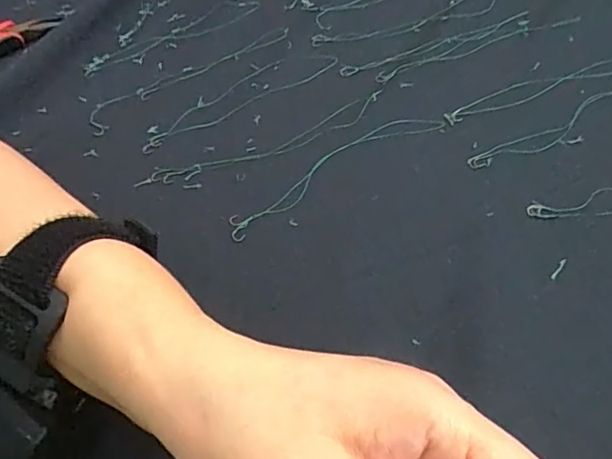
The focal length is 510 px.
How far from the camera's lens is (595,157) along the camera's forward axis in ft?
0.99

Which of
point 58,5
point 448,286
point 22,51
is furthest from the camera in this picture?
point 58,5

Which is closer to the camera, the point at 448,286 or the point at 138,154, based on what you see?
the point at 448,286

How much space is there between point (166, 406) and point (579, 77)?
0.33m

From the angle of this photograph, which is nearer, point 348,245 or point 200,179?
point 348,245

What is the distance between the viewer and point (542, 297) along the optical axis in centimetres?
24.8

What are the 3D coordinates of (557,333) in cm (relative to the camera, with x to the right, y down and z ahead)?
(11.6, 4.8, 23.8)

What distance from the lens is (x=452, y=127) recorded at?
1.067 ft

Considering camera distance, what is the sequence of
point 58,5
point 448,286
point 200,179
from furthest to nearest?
point 58,5 → point 200,179 → point 448,286

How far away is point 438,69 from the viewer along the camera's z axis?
1.174 ft

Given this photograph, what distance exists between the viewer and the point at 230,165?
31.6 cm

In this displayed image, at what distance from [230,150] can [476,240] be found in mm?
157

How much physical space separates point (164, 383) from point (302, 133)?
208 mm

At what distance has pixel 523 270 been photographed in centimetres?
25.8

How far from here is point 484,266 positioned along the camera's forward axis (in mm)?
261

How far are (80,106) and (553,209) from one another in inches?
12.18

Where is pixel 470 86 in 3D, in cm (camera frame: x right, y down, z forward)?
(10.9, -9.5, 34.3)

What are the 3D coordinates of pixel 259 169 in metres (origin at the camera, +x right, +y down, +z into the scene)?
(-0.028, -0.037, 0.313)

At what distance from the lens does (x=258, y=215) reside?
29.1 centimetres

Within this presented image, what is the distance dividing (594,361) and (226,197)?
0.20 meters

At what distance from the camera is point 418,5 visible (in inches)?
16.02

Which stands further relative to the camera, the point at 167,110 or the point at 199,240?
the point at 167,110

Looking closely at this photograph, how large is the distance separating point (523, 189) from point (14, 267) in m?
0.25
